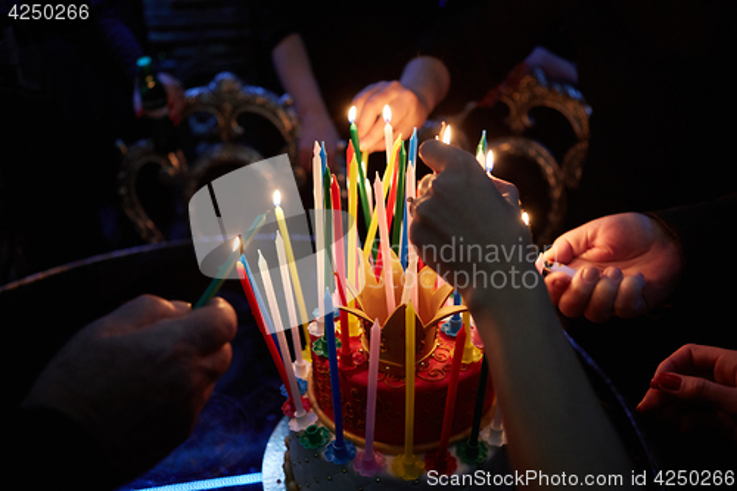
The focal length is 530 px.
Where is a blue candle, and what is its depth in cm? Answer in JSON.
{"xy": [333, 369], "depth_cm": 47.8}
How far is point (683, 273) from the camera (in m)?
0.689
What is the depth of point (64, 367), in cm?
42.0
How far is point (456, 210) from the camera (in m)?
0.434
